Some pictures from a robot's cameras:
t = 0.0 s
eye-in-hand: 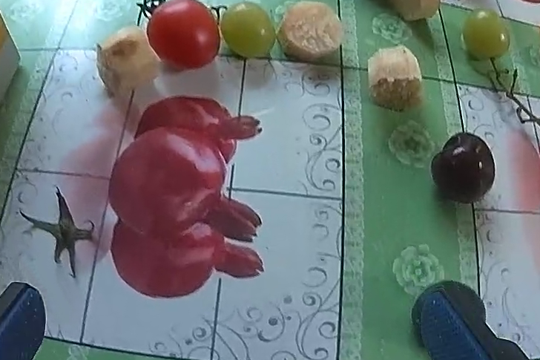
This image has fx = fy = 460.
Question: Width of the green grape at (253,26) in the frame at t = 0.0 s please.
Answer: 2.5 cm

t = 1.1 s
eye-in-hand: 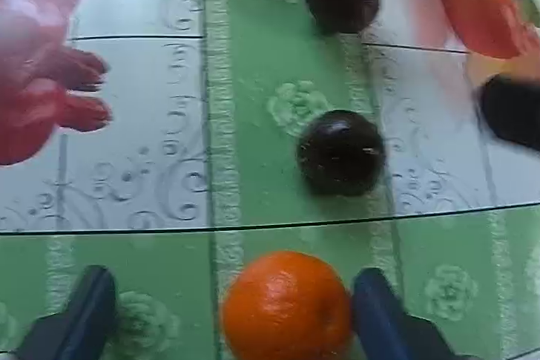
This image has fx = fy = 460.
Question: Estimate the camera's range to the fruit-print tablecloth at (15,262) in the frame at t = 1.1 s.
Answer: It's about 12.6 cm away.

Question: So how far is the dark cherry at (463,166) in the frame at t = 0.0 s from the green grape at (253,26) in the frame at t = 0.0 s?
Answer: roughly 10.9 cm

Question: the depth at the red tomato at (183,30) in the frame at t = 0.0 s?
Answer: Approximately 19.1 cm.

